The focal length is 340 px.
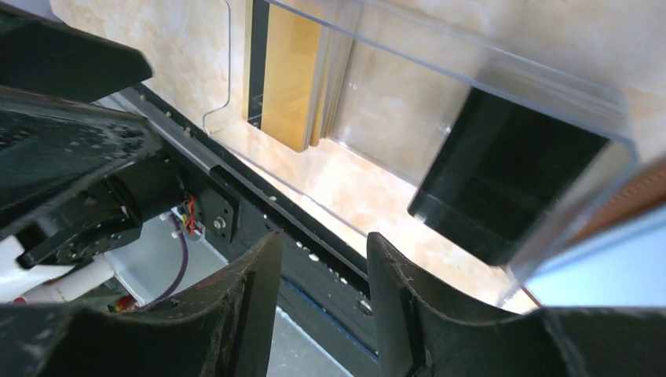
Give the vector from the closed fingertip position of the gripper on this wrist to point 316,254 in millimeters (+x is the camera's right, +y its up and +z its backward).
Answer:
(-11, -38, -165)

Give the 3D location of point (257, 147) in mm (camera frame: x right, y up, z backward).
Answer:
(-66, 38, -297)

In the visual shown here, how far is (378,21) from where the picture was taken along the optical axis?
7.30 inches

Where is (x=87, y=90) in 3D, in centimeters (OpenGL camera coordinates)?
(-11.7, 4.8, -15.9)

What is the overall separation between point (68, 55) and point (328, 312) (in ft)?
0.95

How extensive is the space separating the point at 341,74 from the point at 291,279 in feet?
0.73

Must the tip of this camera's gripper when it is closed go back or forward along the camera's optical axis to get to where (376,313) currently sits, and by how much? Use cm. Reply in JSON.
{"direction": "back", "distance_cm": 3.2}

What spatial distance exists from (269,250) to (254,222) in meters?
0.24

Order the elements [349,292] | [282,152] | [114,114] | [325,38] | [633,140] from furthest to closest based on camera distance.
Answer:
1. [349,292]
2. [282,152]
3. [325,38]
4. [633,140]
5. [114,114]

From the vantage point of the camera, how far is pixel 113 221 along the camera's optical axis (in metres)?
0.31

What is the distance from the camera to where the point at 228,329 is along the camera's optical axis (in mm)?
69

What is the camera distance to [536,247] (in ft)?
0.60

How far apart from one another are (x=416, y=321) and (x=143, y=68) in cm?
16.9

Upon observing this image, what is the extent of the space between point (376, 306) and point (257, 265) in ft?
0.15

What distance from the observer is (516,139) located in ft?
0.46

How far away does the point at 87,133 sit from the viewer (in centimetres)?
11.0

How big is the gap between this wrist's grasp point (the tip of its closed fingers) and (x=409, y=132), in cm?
9.3

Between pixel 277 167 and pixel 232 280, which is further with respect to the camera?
pixel 277 167

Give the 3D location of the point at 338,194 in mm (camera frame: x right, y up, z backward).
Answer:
(4, -3, -263)

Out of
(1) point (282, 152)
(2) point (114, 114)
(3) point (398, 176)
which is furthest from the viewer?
(1) point (282, 152)

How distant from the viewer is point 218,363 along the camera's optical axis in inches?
2.50

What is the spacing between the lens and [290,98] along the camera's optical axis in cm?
20.1

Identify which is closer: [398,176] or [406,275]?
[406,275]

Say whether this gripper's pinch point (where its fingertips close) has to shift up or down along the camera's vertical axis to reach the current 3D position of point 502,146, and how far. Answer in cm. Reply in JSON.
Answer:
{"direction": "up", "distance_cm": 3.9}

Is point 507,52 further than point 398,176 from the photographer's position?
No

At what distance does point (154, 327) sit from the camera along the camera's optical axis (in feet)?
0.13
